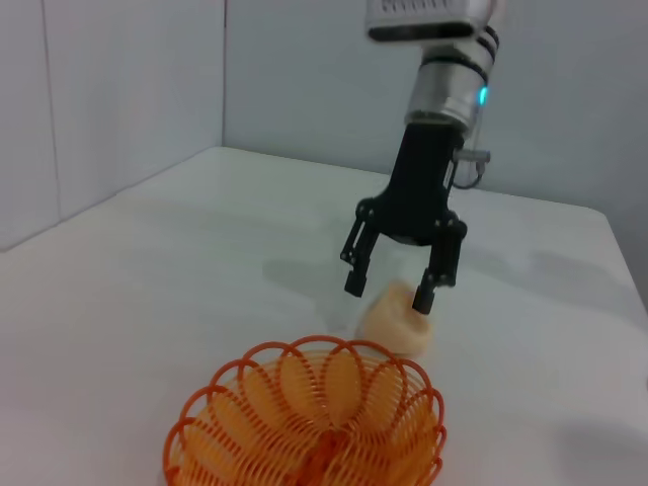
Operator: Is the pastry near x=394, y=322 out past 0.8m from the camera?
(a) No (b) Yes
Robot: (a)
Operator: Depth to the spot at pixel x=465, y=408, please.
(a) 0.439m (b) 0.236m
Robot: (a)
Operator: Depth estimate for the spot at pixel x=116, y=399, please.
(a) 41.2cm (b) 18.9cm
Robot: (a)
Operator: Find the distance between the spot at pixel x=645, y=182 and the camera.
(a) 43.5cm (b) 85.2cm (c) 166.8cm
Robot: (b)
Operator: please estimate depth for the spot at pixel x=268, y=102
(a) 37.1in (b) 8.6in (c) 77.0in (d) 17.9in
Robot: (a)
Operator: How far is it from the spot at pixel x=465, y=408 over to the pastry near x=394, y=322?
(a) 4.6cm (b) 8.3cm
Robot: (b)
